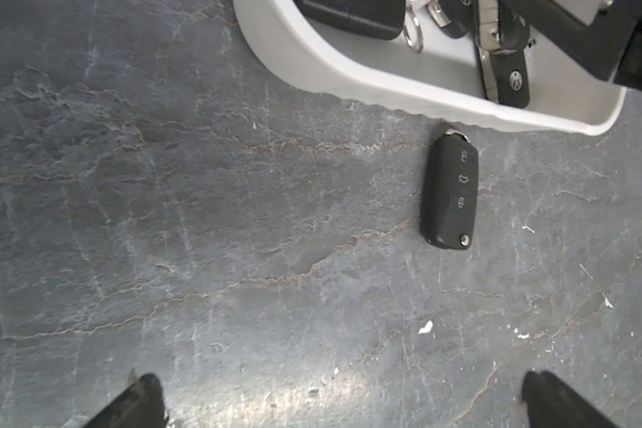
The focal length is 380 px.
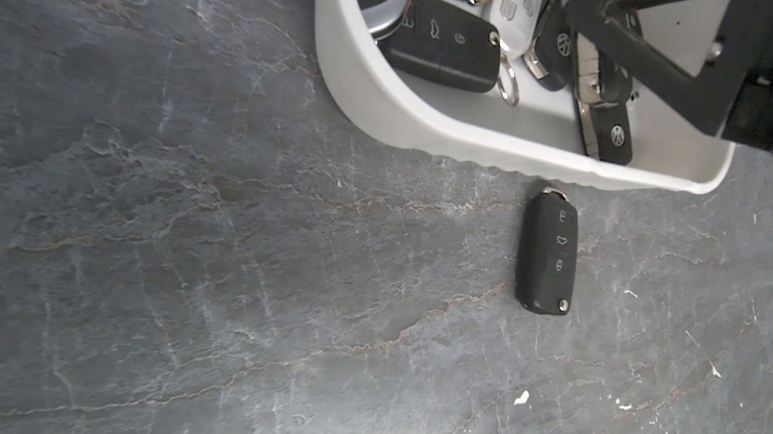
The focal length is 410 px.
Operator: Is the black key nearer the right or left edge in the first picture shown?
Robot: right
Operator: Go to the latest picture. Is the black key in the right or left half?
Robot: right
